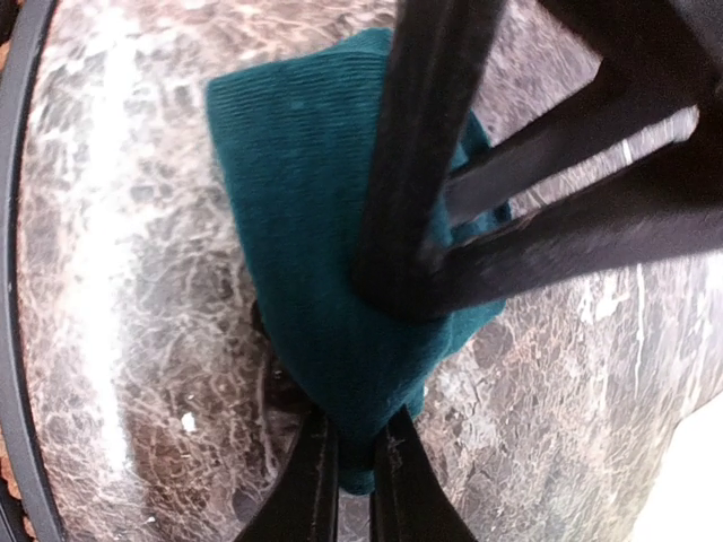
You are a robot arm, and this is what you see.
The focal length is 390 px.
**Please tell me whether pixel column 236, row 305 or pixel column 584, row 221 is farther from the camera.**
pixel column 236, row 305

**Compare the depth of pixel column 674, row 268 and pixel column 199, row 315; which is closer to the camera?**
pixel column 199, row 315

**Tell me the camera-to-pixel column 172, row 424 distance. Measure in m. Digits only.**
0.082

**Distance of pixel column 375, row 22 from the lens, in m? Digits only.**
0.090

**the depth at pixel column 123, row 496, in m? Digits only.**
0.078

